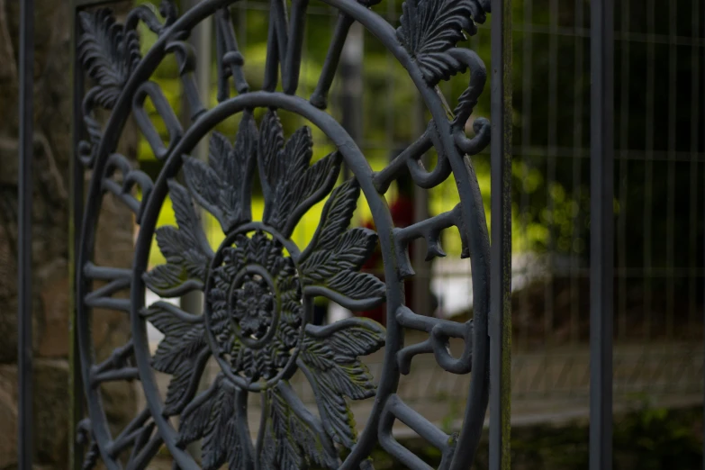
[request] How long do you think the metal leaf ornament @ (264, 302) is? [m] Return JSON.
[reply] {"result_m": 0.40}
[request] How long do you think the floral rosette center is? [m] Return JSON.
[reply] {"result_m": 0.18}
[request] how wide would u say the ornamental ironwork petal @ (341, 255) is
[m] Return JSON.
[reply] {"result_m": 0.08}
